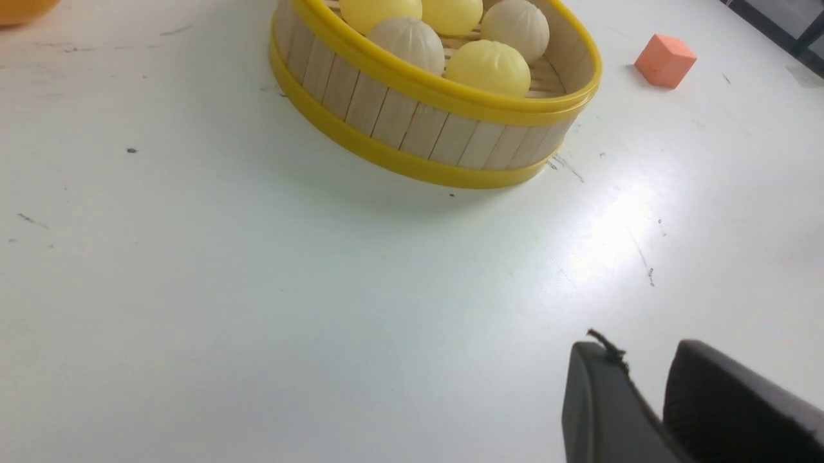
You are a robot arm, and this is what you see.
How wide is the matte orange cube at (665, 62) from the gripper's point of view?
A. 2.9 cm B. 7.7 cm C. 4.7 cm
C. 4.7 cm

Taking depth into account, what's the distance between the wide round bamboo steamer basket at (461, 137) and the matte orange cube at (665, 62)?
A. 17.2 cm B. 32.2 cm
B. 32.2 cm

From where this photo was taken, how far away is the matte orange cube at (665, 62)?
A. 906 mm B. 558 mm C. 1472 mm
B. 558 mm

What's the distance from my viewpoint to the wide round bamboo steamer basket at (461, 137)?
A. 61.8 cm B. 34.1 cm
B. 34.1 cm

